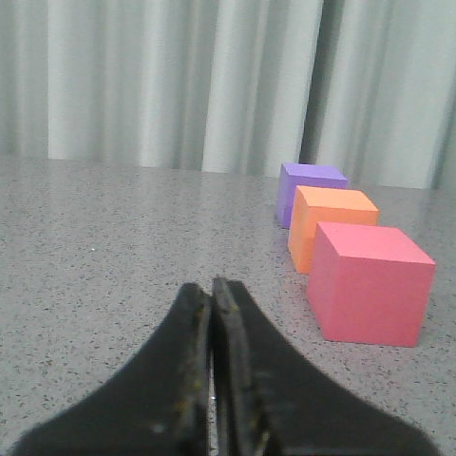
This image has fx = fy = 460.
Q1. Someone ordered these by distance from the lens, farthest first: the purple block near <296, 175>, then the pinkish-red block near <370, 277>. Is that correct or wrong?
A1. correct

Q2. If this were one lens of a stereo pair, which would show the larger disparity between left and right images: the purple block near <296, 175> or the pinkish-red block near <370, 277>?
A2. the pinkish-red block

